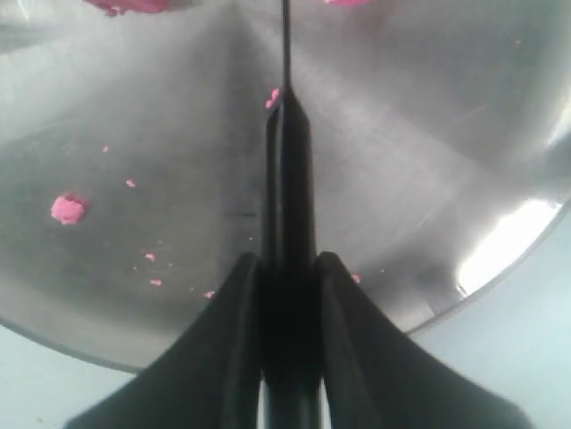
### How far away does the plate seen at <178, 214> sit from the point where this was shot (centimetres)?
14.8 centimetres.

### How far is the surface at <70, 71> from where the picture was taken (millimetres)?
134 millimetres.

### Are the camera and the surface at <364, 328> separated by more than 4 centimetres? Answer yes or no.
Yes.

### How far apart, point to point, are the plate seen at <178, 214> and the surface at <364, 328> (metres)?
0.086 metres.

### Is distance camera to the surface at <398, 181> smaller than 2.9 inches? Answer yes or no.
No.

